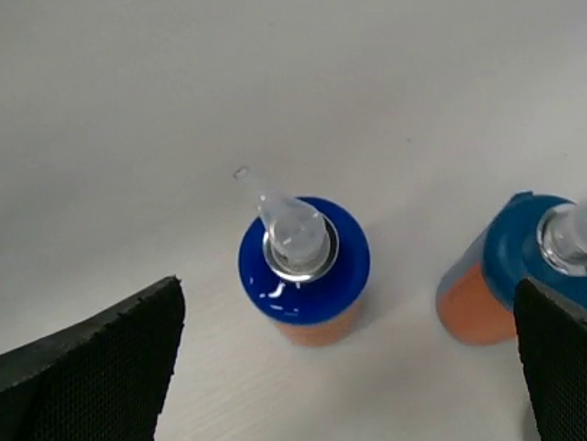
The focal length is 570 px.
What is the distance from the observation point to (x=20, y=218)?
15.39 inches

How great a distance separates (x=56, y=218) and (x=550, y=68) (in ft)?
1.19

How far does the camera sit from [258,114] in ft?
1.32

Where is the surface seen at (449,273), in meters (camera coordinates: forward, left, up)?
(0.330, -0.093, -0.032)

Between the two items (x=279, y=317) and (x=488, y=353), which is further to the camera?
(x=488, y=353)

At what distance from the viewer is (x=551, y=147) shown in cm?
38.0

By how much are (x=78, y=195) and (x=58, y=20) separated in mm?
141

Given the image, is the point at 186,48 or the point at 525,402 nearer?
the point at 525,402

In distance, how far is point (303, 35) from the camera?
41.9cm

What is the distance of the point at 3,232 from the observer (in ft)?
1.28

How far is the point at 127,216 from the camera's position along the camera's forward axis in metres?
0.39

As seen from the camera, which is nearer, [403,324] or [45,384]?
[45,384]

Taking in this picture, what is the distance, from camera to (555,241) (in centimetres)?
19.9

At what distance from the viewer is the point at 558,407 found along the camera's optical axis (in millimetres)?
112

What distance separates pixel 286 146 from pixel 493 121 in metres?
0.15

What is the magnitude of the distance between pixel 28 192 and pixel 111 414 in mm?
323

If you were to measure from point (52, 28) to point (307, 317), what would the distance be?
0.33 m

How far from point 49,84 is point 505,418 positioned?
0.38 metres

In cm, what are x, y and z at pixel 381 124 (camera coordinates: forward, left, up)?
(39.4, -6.2, 6.8)

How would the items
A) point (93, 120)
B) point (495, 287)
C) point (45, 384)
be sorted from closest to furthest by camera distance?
point (45, 384)
point (495, 287)
point (93, 120)

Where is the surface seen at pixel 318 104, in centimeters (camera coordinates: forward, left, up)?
(40.1, -1.8, 8.2)

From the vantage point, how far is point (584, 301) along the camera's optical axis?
21.7 cm

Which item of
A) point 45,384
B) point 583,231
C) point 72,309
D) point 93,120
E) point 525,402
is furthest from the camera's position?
point 93,120
